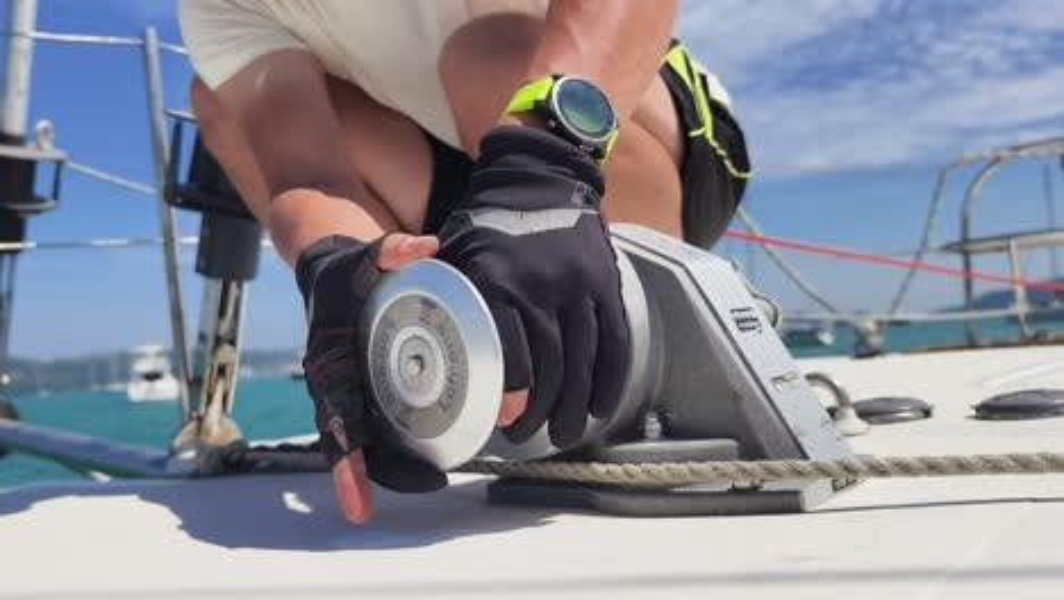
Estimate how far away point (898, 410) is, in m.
1.23
